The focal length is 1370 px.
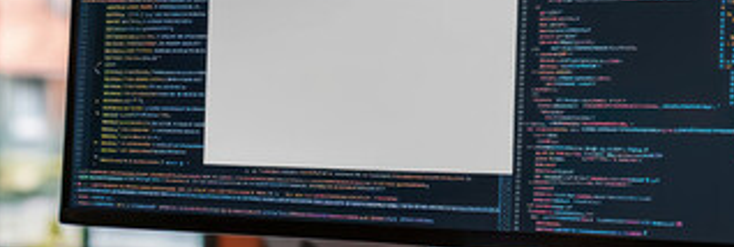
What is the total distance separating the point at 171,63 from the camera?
1.40 metres

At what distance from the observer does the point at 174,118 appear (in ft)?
4.58

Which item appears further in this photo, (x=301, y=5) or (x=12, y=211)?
(x=12, y=211)

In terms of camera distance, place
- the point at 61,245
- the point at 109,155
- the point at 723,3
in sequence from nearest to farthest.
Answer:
the point at 723,3, the point at 109,155, the point at 61,245

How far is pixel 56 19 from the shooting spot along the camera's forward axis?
393 cm

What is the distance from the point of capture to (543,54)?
1.26 meters

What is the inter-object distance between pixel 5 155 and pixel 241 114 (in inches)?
108

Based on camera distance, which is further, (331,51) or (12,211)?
(12,211)

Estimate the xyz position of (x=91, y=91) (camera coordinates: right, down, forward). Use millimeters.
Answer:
(-291, -34, 1433)

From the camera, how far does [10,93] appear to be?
155 inches

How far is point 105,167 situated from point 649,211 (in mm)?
559

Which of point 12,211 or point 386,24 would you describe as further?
point 12,211

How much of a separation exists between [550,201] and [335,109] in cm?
23

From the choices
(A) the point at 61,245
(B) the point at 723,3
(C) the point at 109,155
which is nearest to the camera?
(B) the point at 723,3

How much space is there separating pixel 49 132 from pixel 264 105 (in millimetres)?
2659

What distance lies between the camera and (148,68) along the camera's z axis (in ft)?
4.63

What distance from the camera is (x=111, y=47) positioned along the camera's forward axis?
56.1 inches

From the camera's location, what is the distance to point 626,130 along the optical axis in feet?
4.04

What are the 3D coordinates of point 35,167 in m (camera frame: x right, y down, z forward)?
(-0.96, 0.13, 3.93)

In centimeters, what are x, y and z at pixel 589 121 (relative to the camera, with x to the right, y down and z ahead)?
(20, 0, 124)

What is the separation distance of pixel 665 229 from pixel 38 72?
9.62ft

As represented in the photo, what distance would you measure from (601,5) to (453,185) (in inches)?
8.5

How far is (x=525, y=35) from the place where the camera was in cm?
127
